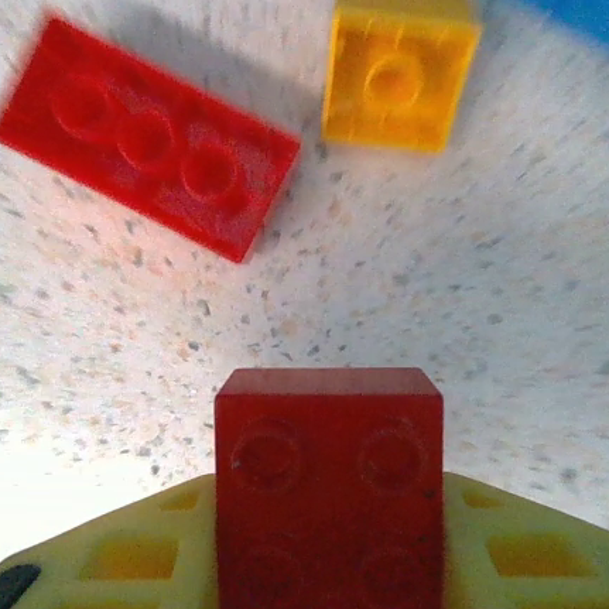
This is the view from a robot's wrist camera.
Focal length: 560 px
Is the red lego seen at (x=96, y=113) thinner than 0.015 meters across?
no
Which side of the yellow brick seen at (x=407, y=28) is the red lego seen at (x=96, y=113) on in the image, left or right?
left
